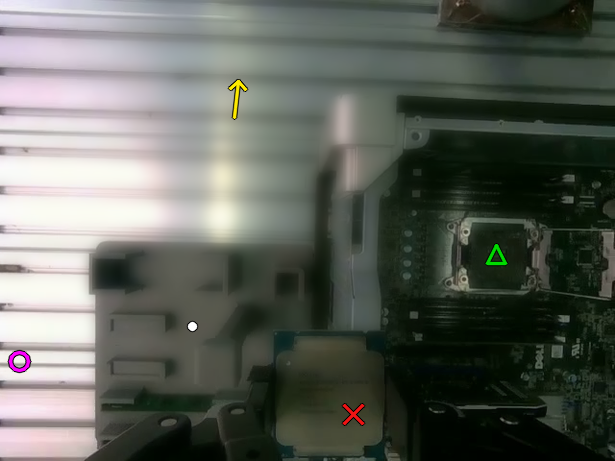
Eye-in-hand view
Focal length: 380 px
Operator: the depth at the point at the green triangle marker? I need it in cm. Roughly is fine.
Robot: 38
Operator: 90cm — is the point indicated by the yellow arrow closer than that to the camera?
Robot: yes
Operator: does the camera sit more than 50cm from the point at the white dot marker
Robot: no
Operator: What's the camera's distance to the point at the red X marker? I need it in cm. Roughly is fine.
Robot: 15
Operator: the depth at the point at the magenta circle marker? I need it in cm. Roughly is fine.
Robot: 38
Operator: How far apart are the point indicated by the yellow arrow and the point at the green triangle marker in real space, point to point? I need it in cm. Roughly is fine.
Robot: 31
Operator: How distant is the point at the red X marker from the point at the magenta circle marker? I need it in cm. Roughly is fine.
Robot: 40
